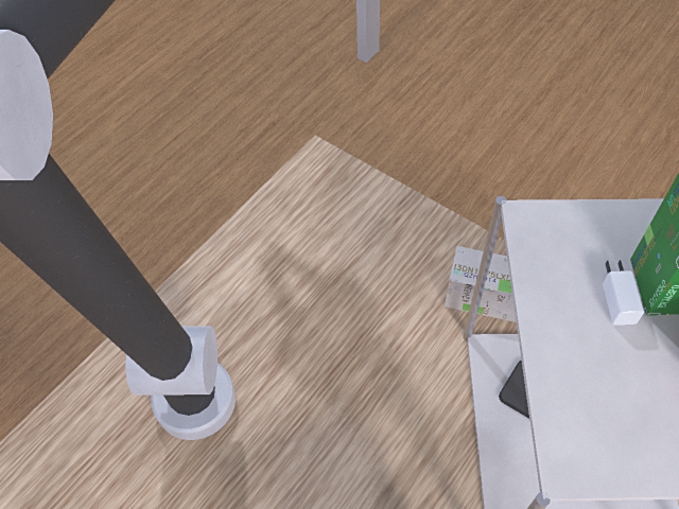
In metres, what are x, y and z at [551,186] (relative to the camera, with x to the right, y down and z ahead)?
(0.647, -0.209, 2.165)

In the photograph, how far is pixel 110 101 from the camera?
2.42 metres

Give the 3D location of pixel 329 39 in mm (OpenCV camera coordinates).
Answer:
(-34, -762, 2557)

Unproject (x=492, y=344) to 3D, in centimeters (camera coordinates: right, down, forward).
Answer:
(21.9, 12.8, 101.8)

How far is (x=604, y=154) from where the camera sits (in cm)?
222.7

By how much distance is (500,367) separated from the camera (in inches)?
39.27

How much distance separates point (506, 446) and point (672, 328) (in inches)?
13.20

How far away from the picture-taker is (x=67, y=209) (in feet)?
1.65

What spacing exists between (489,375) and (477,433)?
3.35 inches

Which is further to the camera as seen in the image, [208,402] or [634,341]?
[208,402]

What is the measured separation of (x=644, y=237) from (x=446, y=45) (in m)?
1.99

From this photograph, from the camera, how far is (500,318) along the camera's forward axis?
104.7cm

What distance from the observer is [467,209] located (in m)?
2.13

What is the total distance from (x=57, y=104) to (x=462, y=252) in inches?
72.54

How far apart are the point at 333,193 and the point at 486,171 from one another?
112.9 centimetres

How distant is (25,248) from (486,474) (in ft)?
2.11

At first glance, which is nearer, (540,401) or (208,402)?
(540,401)

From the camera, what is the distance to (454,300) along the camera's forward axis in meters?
1.04

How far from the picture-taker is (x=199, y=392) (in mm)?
863

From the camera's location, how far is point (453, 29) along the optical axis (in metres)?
2.57

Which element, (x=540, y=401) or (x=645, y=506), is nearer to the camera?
(x=540, y=401)
